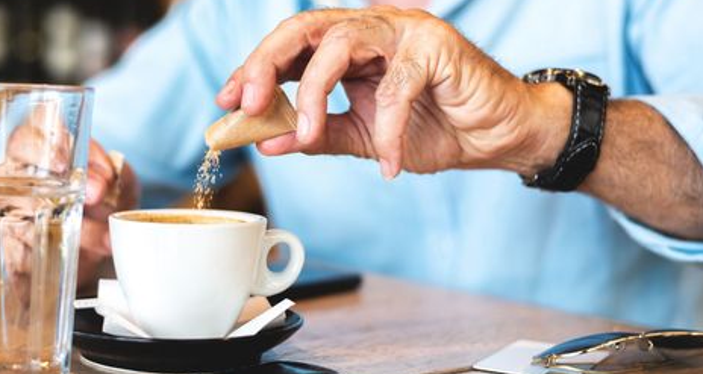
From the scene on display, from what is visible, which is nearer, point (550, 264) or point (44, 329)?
point (44, 329)

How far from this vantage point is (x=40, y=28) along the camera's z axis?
2662 mm

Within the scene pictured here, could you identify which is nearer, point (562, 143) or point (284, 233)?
point (284, 233)

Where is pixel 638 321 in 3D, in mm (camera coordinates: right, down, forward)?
(370, 174, 1426)

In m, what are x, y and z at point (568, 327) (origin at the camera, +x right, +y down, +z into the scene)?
(0.19, 0.12, 0.96)

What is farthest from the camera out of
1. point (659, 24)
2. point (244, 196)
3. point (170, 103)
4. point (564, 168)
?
point (244, 196)

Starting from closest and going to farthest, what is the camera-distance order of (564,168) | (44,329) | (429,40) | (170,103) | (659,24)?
(44,329), (429,40), (564,168), (659,24), (170,103)

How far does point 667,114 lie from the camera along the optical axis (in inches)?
40.5

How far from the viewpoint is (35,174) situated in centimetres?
68

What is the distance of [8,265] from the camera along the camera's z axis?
0.68 meters

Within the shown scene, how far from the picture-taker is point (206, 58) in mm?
1658

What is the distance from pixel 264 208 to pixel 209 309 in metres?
2.24

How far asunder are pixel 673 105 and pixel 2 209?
634 mm

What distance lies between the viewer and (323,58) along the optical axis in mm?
805

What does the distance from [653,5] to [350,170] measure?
440 millimetres

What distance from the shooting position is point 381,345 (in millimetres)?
853

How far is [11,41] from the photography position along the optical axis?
2.62 metres

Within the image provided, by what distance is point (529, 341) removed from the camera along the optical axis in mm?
877

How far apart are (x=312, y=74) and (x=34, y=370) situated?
0.94 ft

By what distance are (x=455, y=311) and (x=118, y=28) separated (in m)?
1.97

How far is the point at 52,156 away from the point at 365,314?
40cm

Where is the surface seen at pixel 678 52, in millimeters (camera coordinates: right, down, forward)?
(373, -154, 1261)
